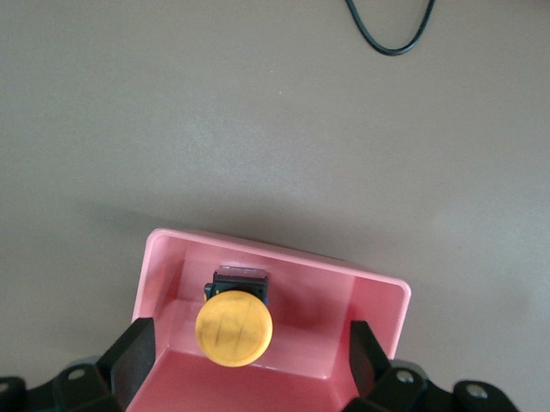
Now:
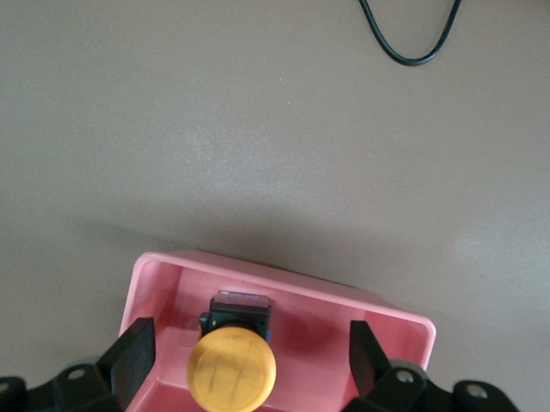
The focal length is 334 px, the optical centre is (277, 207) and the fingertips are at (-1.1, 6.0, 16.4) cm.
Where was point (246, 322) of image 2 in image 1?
[245, 289]
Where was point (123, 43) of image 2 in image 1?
[125, 40]
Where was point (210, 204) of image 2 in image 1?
[210, 188]
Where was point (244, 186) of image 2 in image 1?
[241, 171]
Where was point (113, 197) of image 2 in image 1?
[122, 183]
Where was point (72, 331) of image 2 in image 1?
[90, 307]
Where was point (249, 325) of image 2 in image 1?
[248, 291]
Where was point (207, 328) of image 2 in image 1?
[211, 295]
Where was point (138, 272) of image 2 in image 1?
[151, 246]
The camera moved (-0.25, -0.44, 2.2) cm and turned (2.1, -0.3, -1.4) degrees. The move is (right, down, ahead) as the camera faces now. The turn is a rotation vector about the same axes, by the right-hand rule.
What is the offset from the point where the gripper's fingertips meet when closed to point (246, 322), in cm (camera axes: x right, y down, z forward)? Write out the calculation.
In image 1: (245, 289)
Lens distortion: small
Corrected for the turn = (245, 289) rotated by (-2.1, 0.3, 1.4) degrees = (244, 301)
Disparity in y = 301 - 322 = -21 px
Pixels from centre = 301 - 207 = 94 px
Depth = (focal length * move down - pixels from centre * move ahead) / disparity = (334 * (-0.44) - 94 * 2.2) / (-21) = (-146.96 - 206.8) / (-21) = -353.76 / (-21) = 16.8 cm
Right of the camera = (x - centre x) * depth / focal length = (246 - 277) * 16.8 / 334 = -1.6 cm
Down from the camera = (y - centre y) * depth / focal length = (322 - 207) * 16.8 / 334 = 5.8 cm
Offset = (right, down, depth) - fingertips = (-1.6, 5.8, 16.8) - (-1.1, 6.0, 16.4) = (-0.5, -0.2, 0.4) cm
Would closing now pinch that exact spot? maybe
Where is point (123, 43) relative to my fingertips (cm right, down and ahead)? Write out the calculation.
In image 1: (125, 40)
Lens distortion: small
Corrected for the turn = (125, 40) rotated by (-2.1, 0.3, 1.4) degrees = (134, 52)
Disparity in x = 134 - 123 = 11 px
Pixels from centre = 134 - 277 = -143 px
Depth = (focal length * move right - pixels from centre * move ahead) / disparity = (334 * (-0.25) - (-143) * 2.2) / 11 = (-83.5 - (-314.6)) / 11 = 231.1 / 11 = 21.0 cm
Right of the camera: about -9.9 cm
Down from the camera: about -10.5 cm
Offset = (right, down, depth) - fingertips = (-9.9, -10.5, 21.0) - (-1.1, 6.0, 16.4) = (-8.8, -16.5, 4.6) cm
Would closing now pinch that exact spot? no
